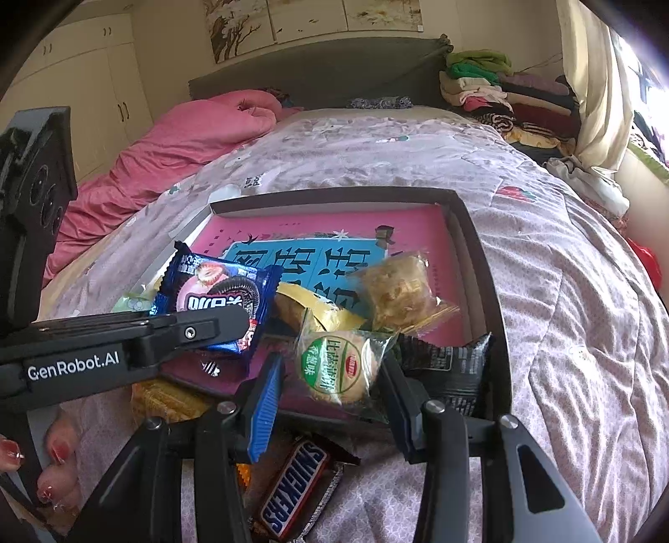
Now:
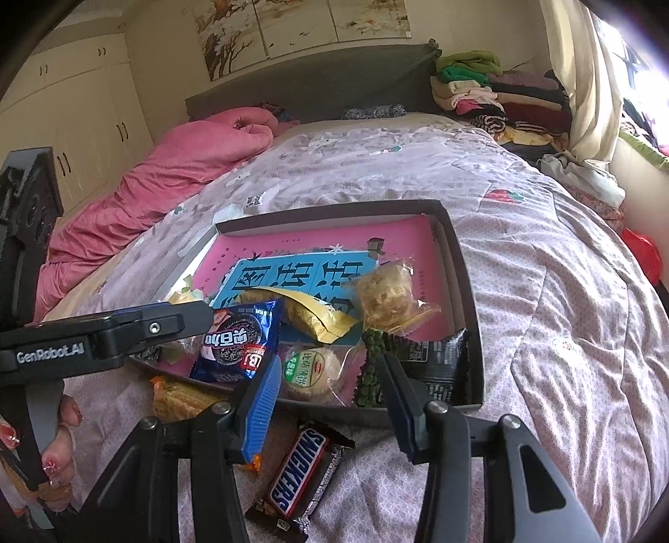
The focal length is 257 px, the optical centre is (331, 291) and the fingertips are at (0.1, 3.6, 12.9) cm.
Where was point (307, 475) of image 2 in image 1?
[304, 495]
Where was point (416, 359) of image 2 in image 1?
[439, 367]
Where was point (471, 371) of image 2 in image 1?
[494, 381]
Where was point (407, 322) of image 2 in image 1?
[422, 321]
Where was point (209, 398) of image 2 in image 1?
[192, 400]
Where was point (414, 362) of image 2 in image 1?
[435, 370]
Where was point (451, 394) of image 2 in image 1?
[474, 408]
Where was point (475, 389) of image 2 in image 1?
[498, 402]
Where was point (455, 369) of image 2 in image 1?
[480, 379]
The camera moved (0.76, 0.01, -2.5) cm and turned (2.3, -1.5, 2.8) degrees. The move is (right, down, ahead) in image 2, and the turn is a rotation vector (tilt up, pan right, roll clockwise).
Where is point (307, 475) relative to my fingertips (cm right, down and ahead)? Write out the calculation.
In image 1: (304, 495)
Lens distortion: too large to triangulate
Depth ≈ 11.5 cm
Right of the camera ≈ -1.3 cm
Down from the camera ≈ 10.2 cm
From the fingertips = (right, down, depth) − fingertips = (-1.3, 10.2, 11.5) − (0.1, 3.6, 12.9) = (-1.4, 6.6, -1.4) cm
Between the fingers? no
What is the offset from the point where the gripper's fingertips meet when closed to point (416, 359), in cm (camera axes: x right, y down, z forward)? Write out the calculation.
In image 1: (439, 367)
Lens distortion: too large to triangulate
Depth ≈ 12.8 cm
Right of the camera ≈ 4.5 cm
Down from the camera ≈ 3.6 cm
From the fingertips = (right, down, depth) − fingertips = (4.5, 3.6, 12.8) − (0.1, 3.6, 12.9) = (4.4, 0.0, -0.1) cm
Between the fingers? maybe
